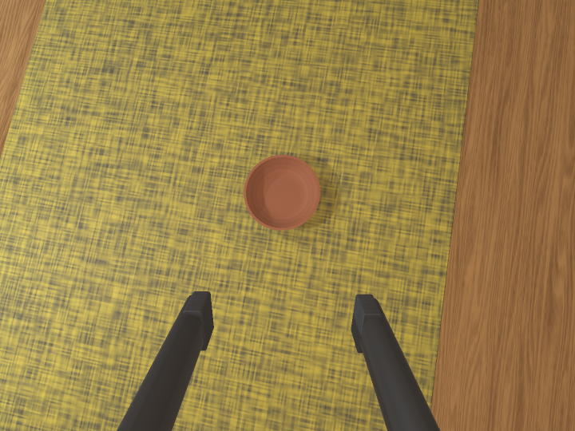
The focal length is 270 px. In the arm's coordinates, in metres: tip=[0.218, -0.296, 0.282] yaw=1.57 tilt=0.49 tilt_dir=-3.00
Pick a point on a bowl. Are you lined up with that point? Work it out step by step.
Bowl: pixel (282, 192)
Spot straight below the gripper: (295, 272)
Offset right in the picture ≈ -0.019 m
Offset up in the picture ≈ 0.100 m
Picture right, in the arm's axes = (cos(yaw), sin(yaw)) = (cos(1.57), sin(1.57)) = (0.001, 1.000)
Picture up, in the arm's axes = (-sin(yaw), cos(yaw)) = (-1.000, 0.001)
Move = offset right × picture right + offset up × picture up = -0.019 × (0.001, 1.000) + 0.100 × (-1.000, 0.001) = (-0.100, -0.019) m
New position = tip + move = (0.218, -0.296) + (-0.100, -0.019) = (0.118, -0.315) m
Length of the move = √((-0.100)² + (-0.019)²) = 0.102 m
Lined up (within 0.02 m)? 0.102 ≥ 0.02, so no
